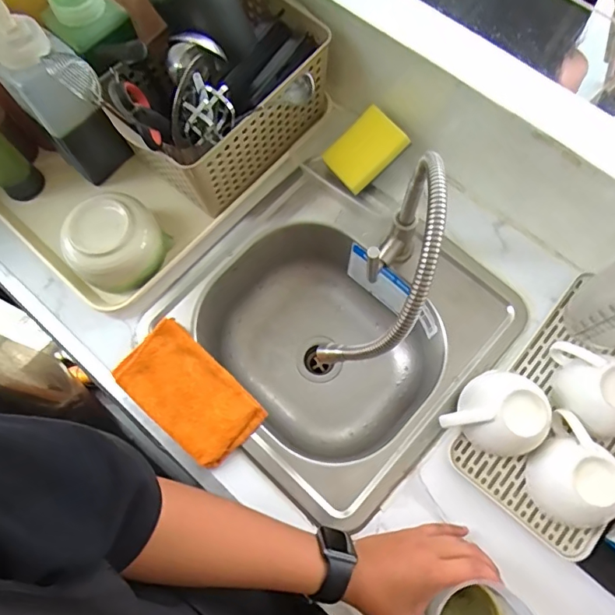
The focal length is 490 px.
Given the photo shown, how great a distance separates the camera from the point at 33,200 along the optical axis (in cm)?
66.6

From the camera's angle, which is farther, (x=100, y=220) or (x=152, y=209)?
(x=152, y=209)

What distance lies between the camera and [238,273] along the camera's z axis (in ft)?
2.199

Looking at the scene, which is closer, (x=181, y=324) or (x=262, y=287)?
(x=181, y=324)

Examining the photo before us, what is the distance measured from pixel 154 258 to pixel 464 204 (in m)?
0.416

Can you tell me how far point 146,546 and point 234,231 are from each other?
404mm

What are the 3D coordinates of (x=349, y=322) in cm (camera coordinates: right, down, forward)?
(6.5, 2.4, 75.8)

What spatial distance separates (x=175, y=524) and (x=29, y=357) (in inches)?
38.46

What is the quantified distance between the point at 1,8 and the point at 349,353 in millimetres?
462

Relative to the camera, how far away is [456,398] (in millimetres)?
569

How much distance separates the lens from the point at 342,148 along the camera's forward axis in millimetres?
626

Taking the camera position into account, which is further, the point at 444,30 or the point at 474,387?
the point at 444,30

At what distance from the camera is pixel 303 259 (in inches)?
28.44

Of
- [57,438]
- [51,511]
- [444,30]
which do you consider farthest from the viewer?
[444,30]

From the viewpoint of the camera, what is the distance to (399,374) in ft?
2.333

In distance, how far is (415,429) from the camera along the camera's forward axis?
56.8 centimetres

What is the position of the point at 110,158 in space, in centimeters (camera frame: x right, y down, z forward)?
(-26.4, -20.0, 65.5)

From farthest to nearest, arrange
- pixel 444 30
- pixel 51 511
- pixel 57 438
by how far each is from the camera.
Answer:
1. pixel 444 30
2. pixel 57 438
3. pixel 51 511

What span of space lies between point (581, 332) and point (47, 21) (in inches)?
26.45

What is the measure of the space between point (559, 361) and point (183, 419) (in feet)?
1.470

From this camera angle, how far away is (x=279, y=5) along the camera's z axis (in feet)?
2.026

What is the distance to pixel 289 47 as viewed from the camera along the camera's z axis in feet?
1.964

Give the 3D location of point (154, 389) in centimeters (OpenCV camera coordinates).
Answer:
(-18.4, 9.9, 58.4)
